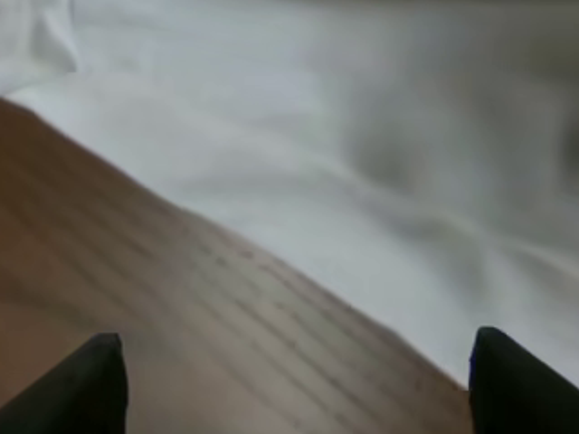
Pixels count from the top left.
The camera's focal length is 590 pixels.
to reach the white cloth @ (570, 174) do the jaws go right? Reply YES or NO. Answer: YES
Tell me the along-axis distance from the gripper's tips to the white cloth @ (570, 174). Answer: about 0.060 m
